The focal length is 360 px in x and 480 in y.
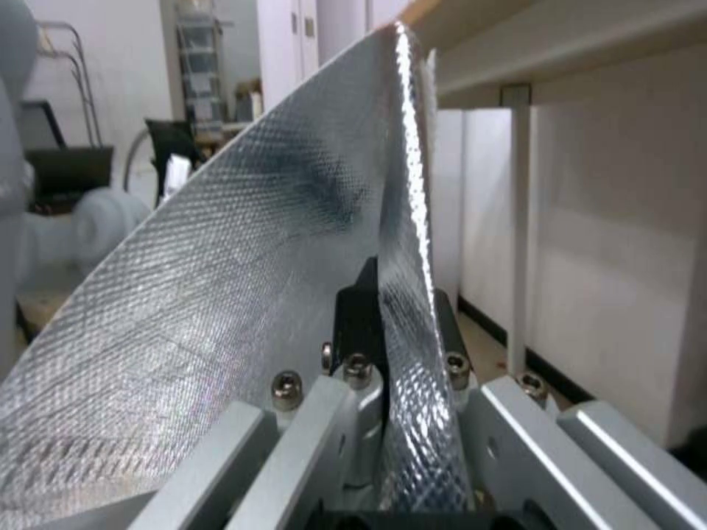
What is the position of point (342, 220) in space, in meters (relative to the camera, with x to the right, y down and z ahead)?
(-0.007, -0.016, 0.174)

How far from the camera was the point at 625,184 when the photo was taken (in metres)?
0.849

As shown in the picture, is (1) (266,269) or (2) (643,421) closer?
(1) (266,269)

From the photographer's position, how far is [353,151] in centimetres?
16.1

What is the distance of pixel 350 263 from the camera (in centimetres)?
17.6

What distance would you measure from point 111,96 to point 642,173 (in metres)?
3.309

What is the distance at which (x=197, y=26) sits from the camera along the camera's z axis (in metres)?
3.415

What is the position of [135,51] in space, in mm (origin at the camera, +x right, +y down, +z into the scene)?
(-1710, -1244, 2741)

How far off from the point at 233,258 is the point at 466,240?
4.884 ft

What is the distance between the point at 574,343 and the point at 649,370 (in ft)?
0.690

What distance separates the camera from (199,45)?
343.8 cm

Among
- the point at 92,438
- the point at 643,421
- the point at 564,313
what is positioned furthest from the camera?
the point at 564,313

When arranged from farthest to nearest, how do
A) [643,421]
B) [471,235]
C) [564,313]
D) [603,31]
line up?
[471,235], [564,313], [643,421], [603,31]

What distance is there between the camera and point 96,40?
265.0cm

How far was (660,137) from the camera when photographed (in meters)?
0.766

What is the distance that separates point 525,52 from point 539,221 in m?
0.869

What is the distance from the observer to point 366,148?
0.527 ft

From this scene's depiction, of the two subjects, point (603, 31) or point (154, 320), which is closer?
point (154, 320)

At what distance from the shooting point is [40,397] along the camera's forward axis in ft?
0.430

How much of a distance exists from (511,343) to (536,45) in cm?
97.4

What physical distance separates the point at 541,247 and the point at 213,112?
3.286 meters

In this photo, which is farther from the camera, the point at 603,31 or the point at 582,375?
the point at 582,375

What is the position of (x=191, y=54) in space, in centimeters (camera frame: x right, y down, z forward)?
(-157.7, -152.7, 341.2)
